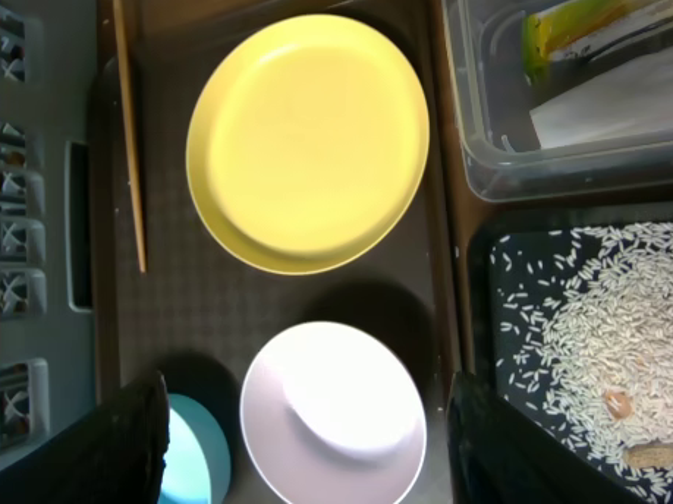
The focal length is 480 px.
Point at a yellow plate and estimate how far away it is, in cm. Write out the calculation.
Position in the image: (308, 144)
Edge pixels: (248, 262), (366, 27)
Size in the image = sqrt((366 - 248)^2 + (262 - 27)^2) = 263 px
Physical size: about 18.5 cm
Distance = focal length * physical size / size in the image = 480 * 18.5 / 263 = 33.8 cm
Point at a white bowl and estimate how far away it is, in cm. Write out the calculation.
Position in the image: (333, 424)
Edge pixels: (241, 413), (423, 413)
Size in the image = 423 - 241 = 182 px
Physical size: about 11.7 cm
Distance = focal length * physical size / size in the image = 480 * 11.7 / 182 = 30.9 cm
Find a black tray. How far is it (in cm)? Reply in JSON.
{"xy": [191, 315], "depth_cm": 38.7}
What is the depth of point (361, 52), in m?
0.333
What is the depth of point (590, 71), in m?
0.268
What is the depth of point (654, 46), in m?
0.256
